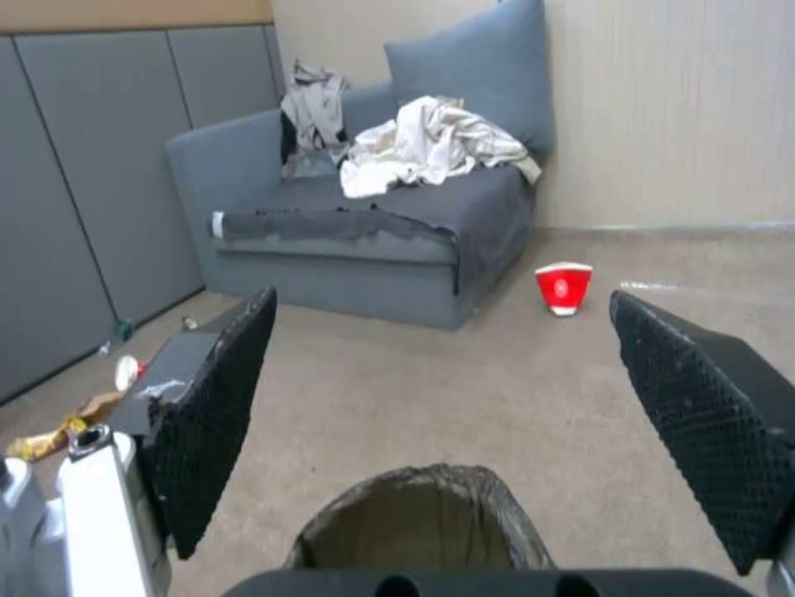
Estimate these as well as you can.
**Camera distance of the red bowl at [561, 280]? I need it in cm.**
Around 114.1 centimeters.

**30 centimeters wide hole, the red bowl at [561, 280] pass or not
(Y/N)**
Y.

